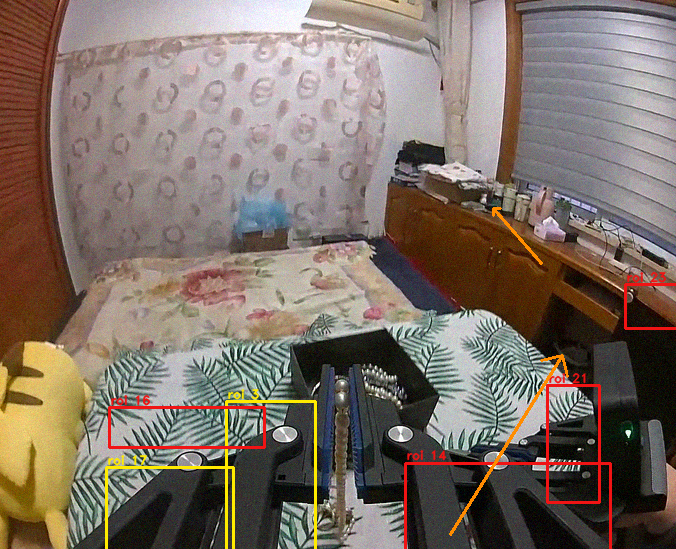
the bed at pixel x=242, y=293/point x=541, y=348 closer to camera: the bed at pixel x=242, y=293
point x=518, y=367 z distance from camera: 1.3 ft
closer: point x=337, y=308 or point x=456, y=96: point x=337, y=308
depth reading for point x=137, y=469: 0.7 ft
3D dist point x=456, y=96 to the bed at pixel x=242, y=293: 6.5 ft
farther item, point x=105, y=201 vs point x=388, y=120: point x=388, y=120
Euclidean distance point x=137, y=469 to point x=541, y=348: 5.6 ft
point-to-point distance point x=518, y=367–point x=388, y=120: 7.1 ft
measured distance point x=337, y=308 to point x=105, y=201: 5.8 ft
